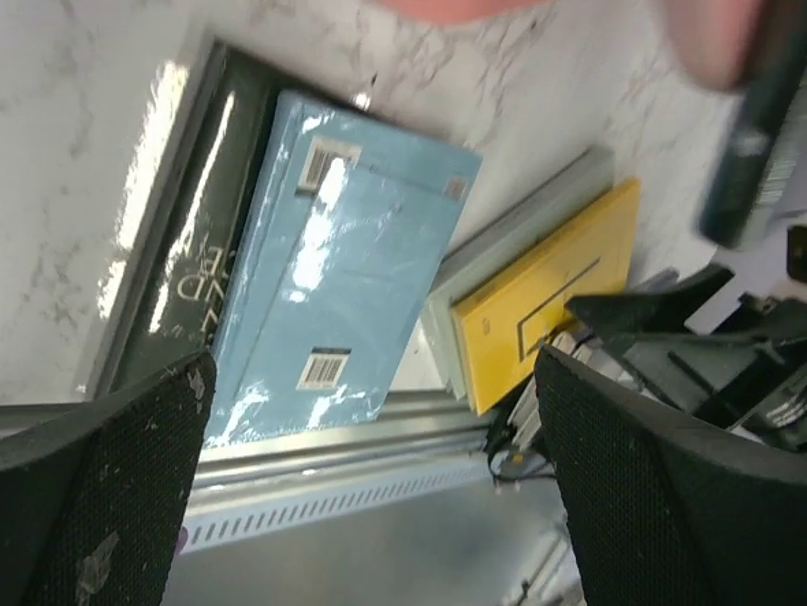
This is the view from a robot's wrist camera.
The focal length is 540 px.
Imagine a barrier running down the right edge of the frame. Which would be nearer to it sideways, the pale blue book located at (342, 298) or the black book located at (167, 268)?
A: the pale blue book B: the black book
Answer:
A
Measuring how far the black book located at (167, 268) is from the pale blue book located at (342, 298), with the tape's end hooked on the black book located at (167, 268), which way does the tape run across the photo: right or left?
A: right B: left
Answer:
A
